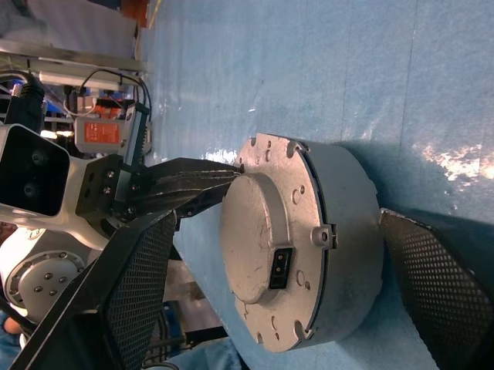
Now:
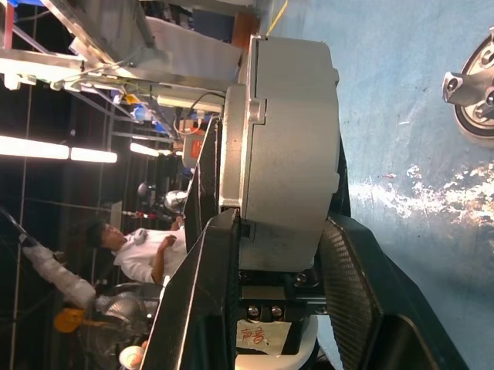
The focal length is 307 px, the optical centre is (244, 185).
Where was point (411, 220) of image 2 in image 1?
hidden
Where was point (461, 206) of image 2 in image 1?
hidden
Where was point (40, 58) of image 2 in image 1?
out of view
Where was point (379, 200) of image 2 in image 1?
hidden
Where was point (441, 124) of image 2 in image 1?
[271, 113]
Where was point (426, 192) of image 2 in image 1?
hidden
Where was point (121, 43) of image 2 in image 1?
out of view
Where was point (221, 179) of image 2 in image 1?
moved
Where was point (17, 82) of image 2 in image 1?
out of view
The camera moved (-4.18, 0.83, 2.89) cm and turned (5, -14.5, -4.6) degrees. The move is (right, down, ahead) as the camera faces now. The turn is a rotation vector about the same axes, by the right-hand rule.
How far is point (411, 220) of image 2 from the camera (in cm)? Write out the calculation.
Match in image 1: hidden, so can't triangulate
Estimated depth ≈ 20.3 cm
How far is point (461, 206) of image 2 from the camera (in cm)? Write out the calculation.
Match in image 1: hidden, so can't triangulate
Estimated depth ≈ 16.7 cm
